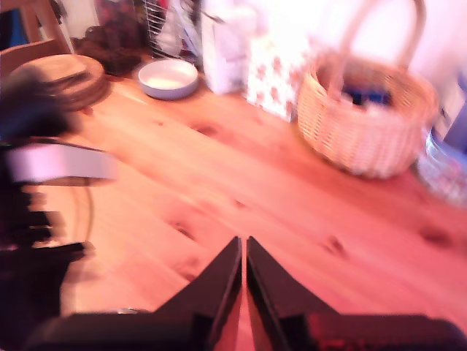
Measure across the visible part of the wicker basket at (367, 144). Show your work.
Actual size ≈ 20.5 cm
Opposite edges: (301, 88), (433, 88)
Apparent size = 433 - 301 = 132 px
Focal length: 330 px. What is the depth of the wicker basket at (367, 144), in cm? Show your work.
Depth = focal length × actual size / apparent size = 330 × 20.5 / 132 = 51.2 cm
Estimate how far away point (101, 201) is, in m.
0.488
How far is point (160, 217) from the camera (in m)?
0.471
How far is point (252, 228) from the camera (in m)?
0.464
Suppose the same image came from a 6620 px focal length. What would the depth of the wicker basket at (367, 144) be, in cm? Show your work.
Depth = focal length × actual size / apparent size = 6620 × 20.5 / 132 = 1028.1 cm
